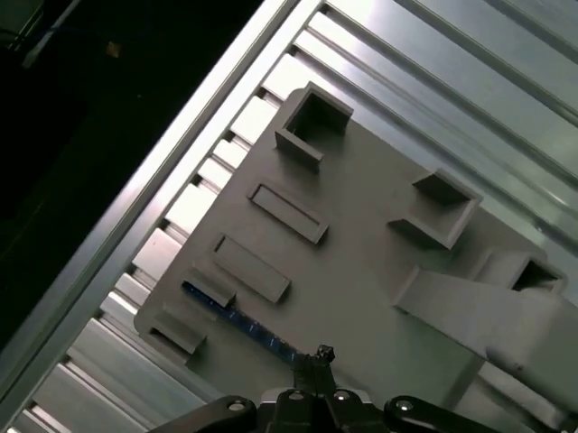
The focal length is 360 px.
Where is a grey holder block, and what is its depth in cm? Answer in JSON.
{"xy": [440, 207], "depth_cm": 24.6}
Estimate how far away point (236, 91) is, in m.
0.260
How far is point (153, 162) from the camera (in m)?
0.257
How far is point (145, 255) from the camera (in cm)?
25.5
